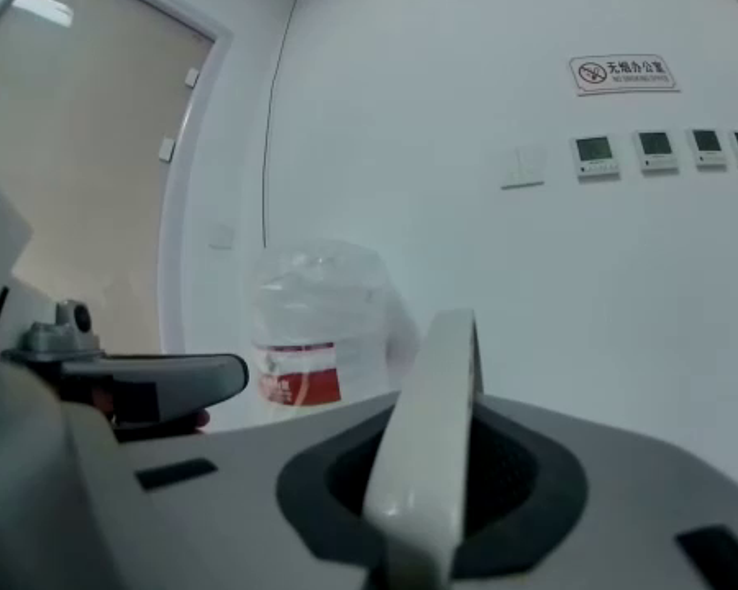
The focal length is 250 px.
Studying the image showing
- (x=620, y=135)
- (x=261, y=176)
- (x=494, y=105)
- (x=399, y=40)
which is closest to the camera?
(x=620, y=135)

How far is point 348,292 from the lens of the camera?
387 millimetres

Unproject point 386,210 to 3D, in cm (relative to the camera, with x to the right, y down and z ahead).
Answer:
(3.6, -20.1, 57.1)

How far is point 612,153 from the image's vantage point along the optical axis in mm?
278

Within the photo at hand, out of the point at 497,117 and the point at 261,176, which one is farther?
the point at 261,176

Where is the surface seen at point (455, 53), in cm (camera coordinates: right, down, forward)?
(18.9, -63.7, 44.8)

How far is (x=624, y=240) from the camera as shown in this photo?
28.8 cm

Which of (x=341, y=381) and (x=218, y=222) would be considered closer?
(x=341, y=381)

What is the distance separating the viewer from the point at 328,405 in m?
0.400

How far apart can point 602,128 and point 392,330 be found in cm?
63.5

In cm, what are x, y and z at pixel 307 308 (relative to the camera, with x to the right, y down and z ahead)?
(-9.4, 2.1, 38.6)

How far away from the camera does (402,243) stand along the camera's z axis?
0.549 meters

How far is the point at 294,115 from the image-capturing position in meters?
0.795

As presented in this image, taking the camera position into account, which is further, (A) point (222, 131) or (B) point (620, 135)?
(A) point (222, 131)

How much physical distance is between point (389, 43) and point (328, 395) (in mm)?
970

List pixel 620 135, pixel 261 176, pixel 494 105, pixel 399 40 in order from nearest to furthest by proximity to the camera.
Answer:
pixel 620 135
pixel 494 105
pixel 399 40
pixel 261 176

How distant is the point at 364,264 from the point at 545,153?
419 mm

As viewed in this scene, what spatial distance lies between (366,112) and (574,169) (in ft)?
1.869

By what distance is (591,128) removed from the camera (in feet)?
0.971

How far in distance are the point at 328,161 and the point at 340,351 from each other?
56.0 cm

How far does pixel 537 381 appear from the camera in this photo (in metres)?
0.395

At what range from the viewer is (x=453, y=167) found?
1.547 ft

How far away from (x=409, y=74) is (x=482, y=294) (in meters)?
0.627
